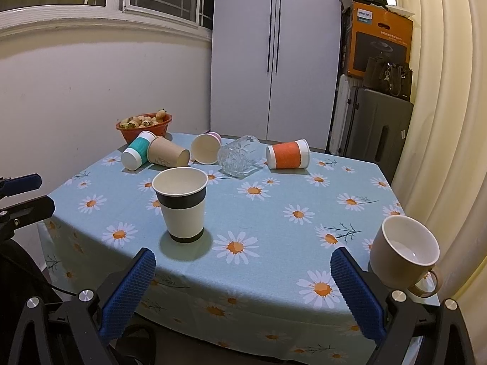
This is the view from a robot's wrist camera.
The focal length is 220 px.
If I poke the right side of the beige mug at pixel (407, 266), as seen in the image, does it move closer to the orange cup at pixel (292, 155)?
yes
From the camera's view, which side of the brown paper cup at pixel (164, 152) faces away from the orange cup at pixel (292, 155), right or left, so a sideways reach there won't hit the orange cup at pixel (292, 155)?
left
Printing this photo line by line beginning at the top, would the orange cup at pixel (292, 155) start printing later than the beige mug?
no
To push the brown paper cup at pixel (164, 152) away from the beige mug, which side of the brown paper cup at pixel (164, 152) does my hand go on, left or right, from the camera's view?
right
